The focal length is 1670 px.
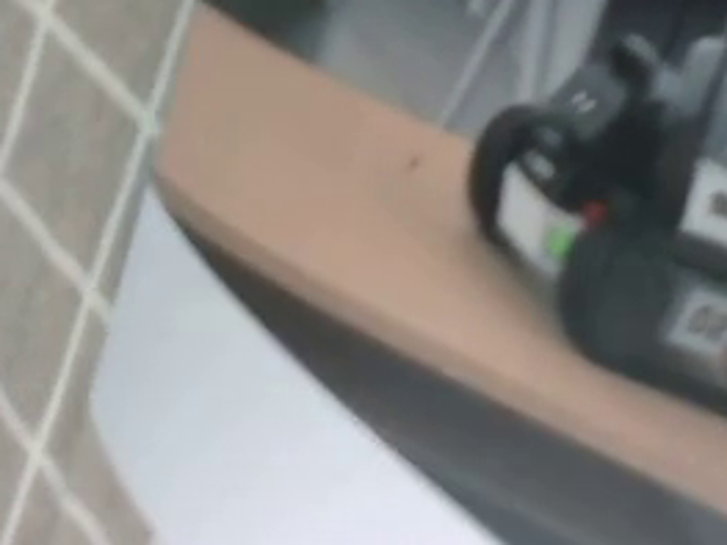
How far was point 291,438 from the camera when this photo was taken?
0.842ft

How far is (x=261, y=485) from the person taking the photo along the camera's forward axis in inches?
10.41

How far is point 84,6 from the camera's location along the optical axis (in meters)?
0.351

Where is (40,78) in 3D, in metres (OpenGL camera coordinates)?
(-0.068, 0.041, -0.365)

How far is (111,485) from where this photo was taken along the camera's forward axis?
34.1 cm

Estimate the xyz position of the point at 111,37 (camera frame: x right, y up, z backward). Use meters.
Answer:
(-0.050, 0.047, -0.342)

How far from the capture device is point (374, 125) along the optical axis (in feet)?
0.783

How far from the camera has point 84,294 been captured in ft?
1.147

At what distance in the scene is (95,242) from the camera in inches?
13.66

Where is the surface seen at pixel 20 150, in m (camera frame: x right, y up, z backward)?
(-0.073, 0.026, -0.371)

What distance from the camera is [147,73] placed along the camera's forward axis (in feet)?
1.083

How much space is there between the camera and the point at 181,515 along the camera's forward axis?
11.37 inches
